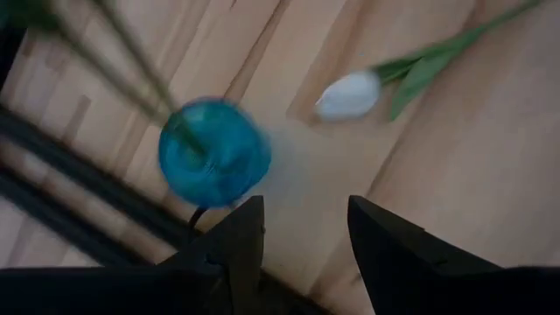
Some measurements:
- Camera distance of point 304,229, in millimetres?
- Its depth is about 247 mm.
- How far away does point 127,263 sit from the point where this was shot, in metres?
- Its depth is about 0.264 m.
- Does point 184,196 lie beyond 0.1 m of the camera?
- yes
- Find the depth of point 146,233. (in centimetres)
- Roughly 27.6 cm.
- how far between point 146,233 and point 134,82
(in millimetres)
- It's about 148 mm.
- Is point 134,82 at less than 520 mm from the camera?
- yes
